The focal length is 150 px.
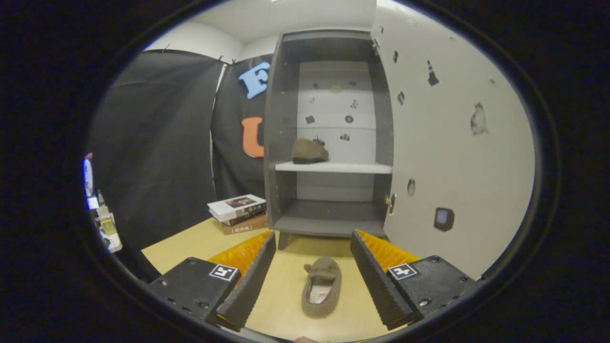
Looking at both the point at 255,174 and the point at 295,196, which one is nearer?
the point at 295,196

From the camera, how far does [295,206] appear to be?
2.025ft

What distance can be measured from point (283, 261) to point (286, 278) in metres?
0.096

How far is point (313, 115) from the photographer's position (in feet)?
2.124

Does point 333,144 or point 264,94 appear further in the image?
point 264,94

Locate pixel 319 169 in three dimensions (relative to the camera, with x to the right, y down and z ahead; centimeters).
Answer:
(2.8, -1.2, 43.0)

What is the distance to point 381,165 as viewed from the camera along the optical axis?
478 mm

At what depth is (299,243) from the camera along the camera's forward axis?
1.879 ft

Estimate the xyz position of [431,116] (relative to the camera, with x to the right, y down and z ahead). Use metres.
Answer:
(0.209, -0.111, 0.180)

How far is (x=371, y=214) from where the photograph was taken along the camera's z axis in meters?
0.516

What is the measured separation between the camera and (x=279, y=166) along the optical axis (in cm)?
46.3

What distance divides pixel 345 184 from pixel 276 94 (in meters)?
0.495

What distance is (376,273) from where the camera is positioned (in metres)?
0.074

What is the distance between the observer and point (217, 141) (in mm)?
951

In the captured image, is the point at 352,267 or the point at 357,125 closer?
the point at 352,267

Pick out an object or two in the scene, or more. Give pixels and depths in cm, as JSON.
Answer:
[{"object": "table", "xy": [200, 242], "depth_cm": 45.9}, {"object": "cabinet", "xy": [281, 143], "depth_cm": 50.5}]

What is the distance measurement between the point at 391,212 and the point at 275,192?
14.10 inches

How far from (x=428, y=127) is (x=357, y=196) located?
498 millimetres
